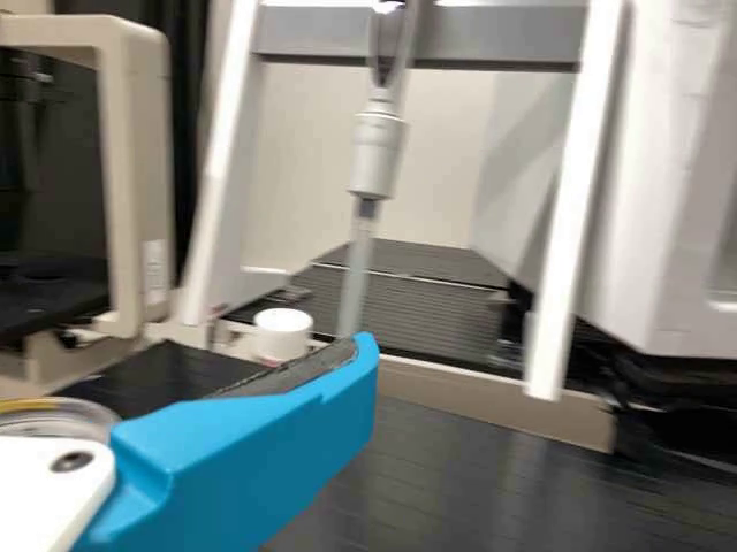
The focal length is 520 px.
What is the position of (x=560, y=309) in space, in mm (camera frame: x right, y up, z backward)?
(117, -21, -316)

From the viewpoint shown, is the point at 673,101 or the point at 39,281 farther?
the point at 39,281

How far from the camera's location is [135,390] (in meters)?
0.31

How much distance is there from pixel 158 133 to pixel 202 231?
0.251ft

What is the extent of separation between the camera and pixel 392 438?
0.28m

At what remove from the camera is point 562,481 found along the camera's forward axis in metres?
0.25

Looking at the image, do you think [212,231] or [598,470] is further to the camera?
[212,231]

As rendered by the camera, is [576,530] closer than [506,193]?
Yes

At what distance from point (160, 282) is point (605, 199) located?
32.0 cm

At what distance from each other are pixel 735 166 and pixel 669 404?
14.1cm

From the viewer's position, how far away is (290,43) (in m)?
0.41

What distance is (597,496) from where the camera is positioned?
244 millimetres

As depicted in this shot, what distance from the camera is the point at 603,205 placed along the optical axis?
0.32 m

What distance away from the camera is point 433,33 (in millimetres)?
360

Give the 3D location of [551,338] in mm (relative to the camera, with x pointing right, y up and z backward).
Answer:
(111, -39, -318)

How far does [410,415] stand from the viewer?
0.30 m

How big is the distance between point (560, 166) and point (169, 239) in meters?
0.30
